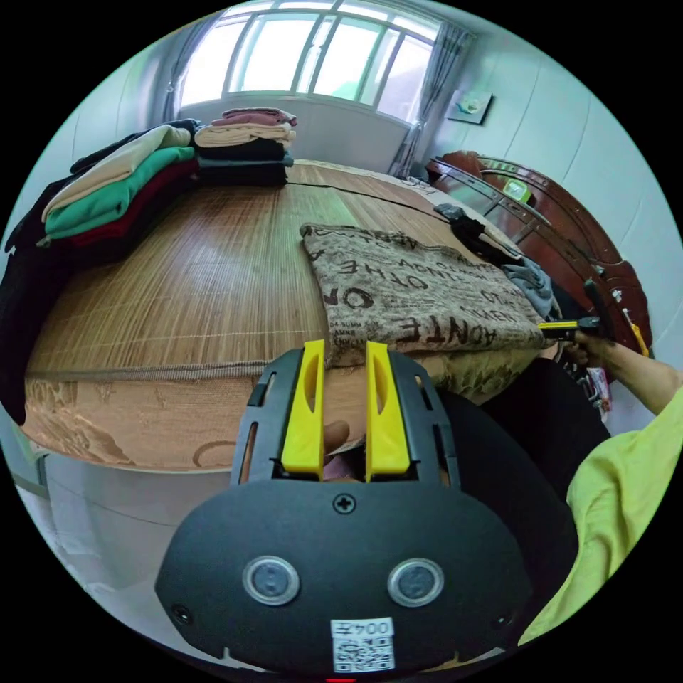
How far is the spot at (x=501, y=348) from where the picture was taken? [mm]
Roughly 281 mm.

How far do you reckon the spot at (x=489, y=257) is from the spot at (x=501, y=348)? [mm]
Roughly 633 mm.

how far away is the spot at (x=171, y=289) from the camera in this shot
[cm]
Roughly 21.1 cm.

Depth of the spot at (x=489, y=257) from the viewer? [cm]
Roughly 66.0 cm.

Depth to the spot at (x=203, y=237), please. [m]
Roughly 0.293 m.

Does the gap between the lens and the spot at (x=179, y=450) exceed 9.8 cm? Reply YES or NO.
YES.

